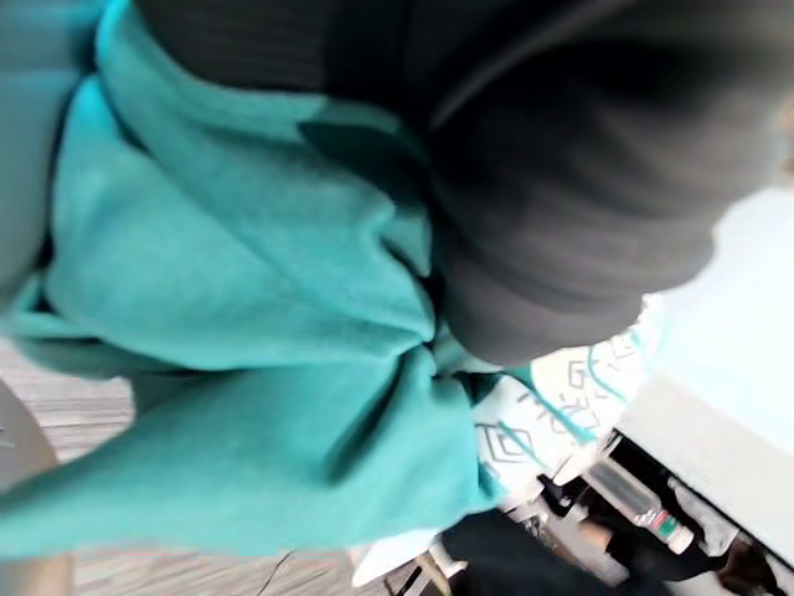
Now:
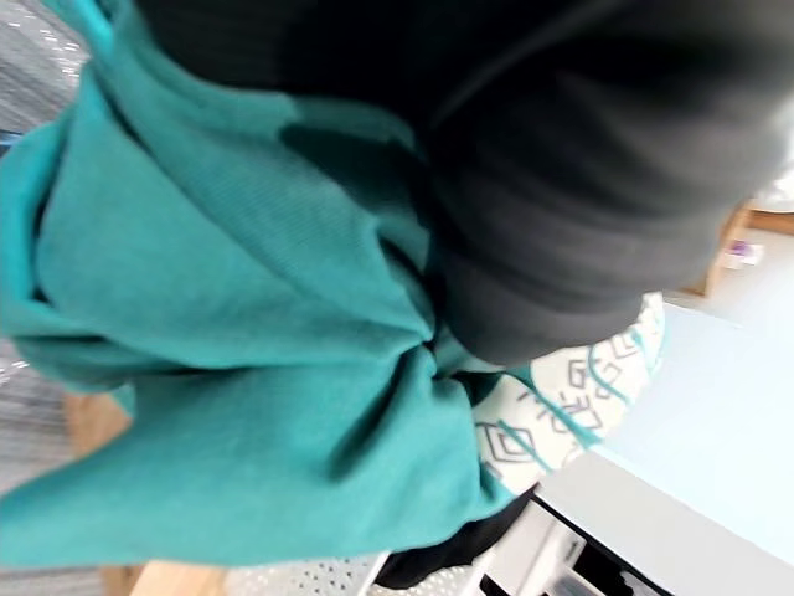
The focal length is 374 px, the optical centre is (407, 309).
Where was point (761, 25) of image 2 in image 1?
on the gripper
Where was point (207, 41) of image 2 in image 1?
on the gripper
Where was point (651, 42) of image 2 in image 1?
on the gripper
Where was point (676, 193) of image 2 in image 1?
on the gripper
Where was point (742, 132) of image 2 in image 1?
on the gripper
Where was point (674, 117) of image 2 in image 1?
on the gripper
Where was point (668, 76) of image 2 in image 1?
on the gripper
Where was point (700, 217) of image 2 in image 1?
on the gripper
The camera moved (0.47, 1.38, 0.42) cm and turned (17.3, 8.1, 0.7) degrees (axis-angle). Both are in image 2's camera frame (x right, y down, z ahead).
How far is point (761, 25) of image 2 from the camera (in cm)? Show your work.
In image 1: it moves with the camera, so can't triangulate
Depth ≈ 5.6 cm
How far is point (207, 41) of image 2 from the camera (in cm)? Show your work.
In image 1: it moves with the camera, so can't triangulate
Depth ≈ 6.1 cm
